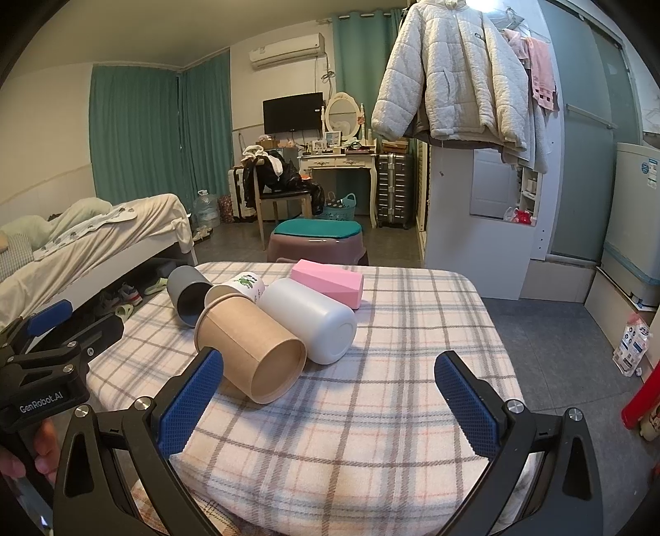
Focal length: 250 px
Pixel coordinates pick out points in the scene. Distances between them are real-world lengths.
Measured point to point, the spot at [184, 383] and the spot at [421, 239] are 189 cm apart.
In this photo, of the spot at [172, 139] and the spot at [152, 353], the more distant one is the spot at [172, 139].
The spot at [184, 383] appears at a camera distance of 7 cm.
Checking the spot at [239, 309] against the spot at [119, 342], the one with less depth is the spot at [239, 309].
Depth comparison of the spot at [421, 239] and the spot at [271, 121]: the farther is the spot at [271, 121].
